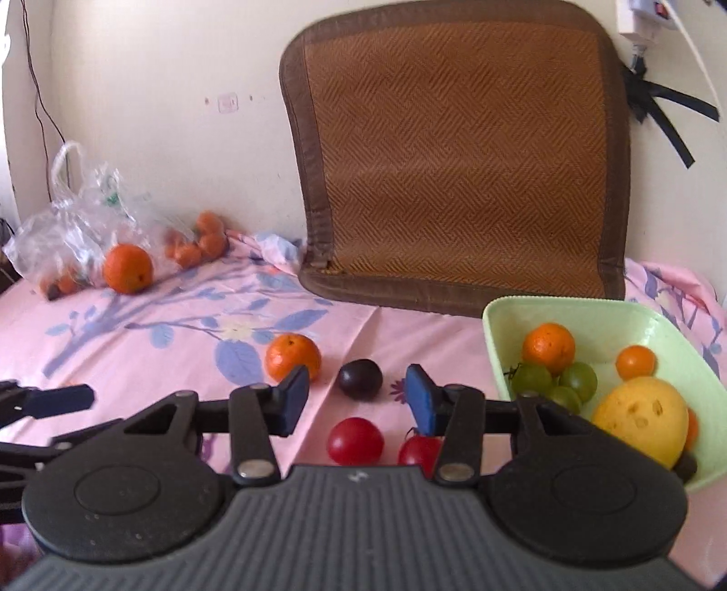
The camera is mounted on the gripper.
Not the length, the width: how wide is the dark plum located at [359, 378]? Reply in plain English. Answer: Something like 3.0 centimeters.
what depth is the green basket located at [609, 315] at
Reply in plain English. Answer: It's 21.9 centimeters away.
